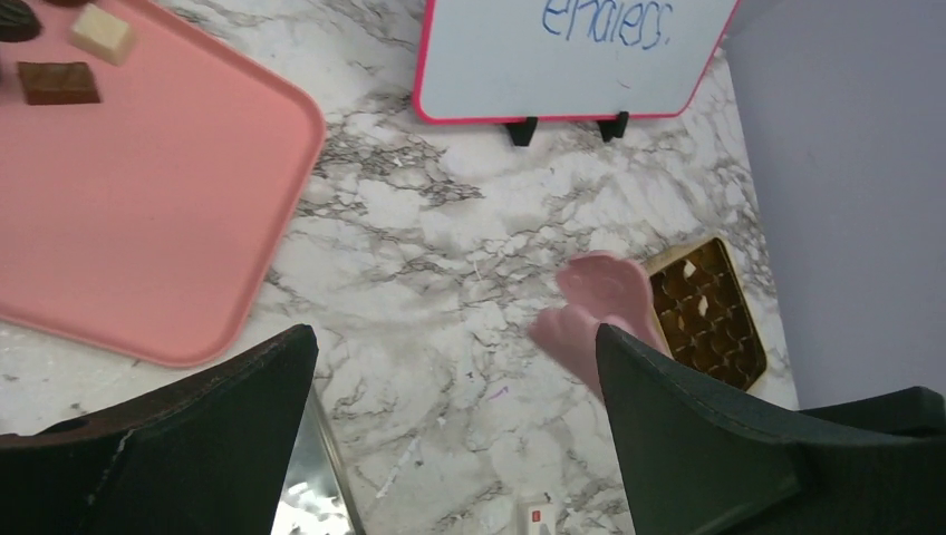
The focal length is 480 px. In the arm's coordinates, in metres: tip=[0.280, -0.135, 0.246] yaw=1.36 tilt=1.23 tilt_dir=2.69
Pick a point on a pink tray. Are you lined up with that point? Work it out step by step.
Pink tray: pixel (152, 178)
Where the gripper would land if lowered vertically: (275, 379)
Error right in the image ≈ -0.093 m
Error up in the image ≈ 0.122 m
Image right, in the arm's axes = (cos(yaw), sin(yaw)) = (cos(1.36), sin(1.36)) = (0.209, 0.978)
Image up, in the arm's axes = (-sin(yaw), cos(yaw)) = (-0.978, 0.209)
Move = error right · image right + error up · image up = -0.093 · (0.209, 0.978) + 0.122 · (-0.978, 0.209) = (-0.139, -0.065) m
Goal = tip + move = (0.280, -0.135) + (-0.139, -0.065) = (0.141, -0.200) m
Length of the move = √((-0.139)² + (-0.065)²) = 0.153 m
Lined up (within 0.02 m)? 0.153 ≥ 0.02, so no
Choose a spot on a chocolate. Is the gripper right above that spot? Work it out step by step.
Chocolate: pixel (57, 83)
Where the gripper would land if lowered vertically: (275, 379)
Error right in the image ≈ -0.146 m
Error up in the image ≈ 0.163 m
Image right, in the arm's axes = (cos(yaw), sin(yaw)) = (cos(1.36), sin(1.36)) = (0.209, 0.978)
Image up, in the arm's axes = (-sin(yaw), cos(yaw)) = (-0.978, 0.209)
Move = error right · image right + error up · image up = -0.146 · (0.209, 0.978) + 0.163 · (-0.978, 0.209) = (-0.190, -0.109) m
Goal = tip + move = (0.280, -0.135) + (-0.190, -0.109) = (0.090, -0.244) m
Length of the move = √((-0.190)² + (-0.109)²) = 0.219 m
Lined up (within 0.02 m)? 0.219 ≥ 0.02, so no
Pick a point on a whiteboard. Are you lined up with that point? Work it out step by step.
Whiteboard: pixel (523, 58)
Where the gripper would land if lowered vertically: (275, 379)
Error right in the image ≈ 0.163 m
Error up in the image ≈ 0.285 m
Image right, in the arm's axes = (cos(yaw), sin(yaw)) = (cos(1.36), sin(1.36)) = (0.209, 0.978)
Image up, in the arm's axes = (-sin(yaw), cos(yaw)) = (-0.978, 0.209)
Move = error right · image right + error up · image up = 0.163 · (0.209, 0.978) + 0.285 · (-0.978, 0.209) = (-0.245, 0.219) m
Goal = tip + move = (0.280, -0.135) + (-0.245, 0.219) = (0.035, 0.084) m
Length of the move = √((-0.245)² + 0.219²) = 0.329 m
Lined up (within 0.02 m)? 0.329 ≥ 0.02, so no
